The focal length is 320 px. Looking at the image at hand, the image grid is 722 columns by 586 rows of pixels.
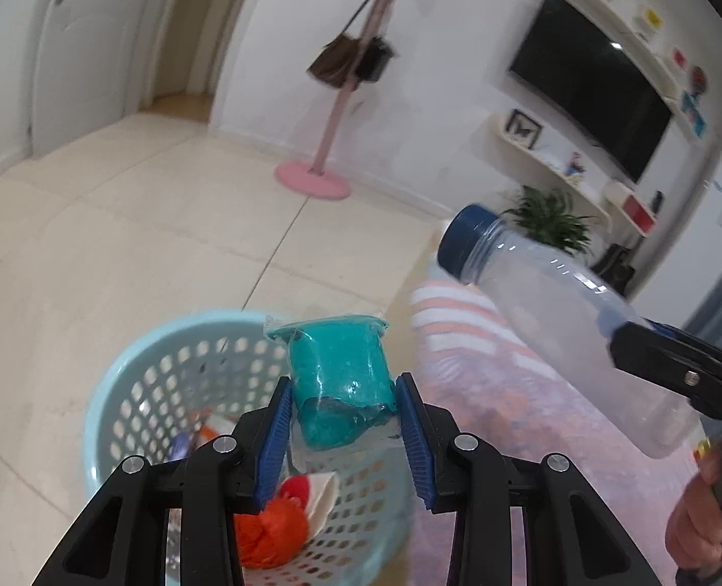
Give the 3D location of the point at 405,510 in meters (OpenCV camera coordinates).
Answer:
(0.034, 0.154, 0.184)

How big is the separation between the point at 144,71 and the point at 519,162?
8.049 ft

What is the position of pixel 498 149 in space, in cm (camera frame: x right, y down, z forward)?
(72.4, -75.7, 142.2)

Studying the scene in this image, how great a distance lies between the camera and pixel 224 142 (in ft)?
4.87

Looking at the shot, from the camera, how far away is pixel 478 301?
1.103ft

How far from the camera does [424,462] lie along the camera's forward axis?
6.8 centimetres

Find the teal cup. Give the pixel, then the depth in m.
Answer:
[342,372], 0.102 m

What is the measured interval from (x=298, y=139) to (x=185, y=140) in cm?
62.1

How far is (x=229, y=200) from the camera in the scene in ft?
3.47

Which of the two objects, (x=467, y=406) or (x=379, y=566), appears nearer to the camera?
(x=379, y=566)

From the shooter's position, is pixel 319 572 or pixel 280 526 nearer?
pixel 319 572

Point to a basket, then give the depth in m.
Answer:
(107,412), 0.174 m

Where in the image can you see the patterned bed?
(526, 427)

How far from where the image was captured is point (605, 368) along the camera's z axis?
3.58 inches

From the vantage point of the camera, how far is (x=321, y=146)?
4.295ft

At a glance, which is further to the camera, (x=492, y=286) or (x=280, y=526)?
(x=280, y=526)

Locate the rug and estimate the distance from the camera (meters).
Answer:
(526, 403), 0.242 meters

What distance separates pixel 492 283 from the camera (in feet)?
0.41

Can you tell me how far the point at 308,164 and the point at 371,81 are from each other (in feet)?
1.81

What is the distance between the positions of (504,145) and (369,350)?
169.5 centimetres

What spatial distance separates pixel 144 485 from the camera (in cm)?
4.8
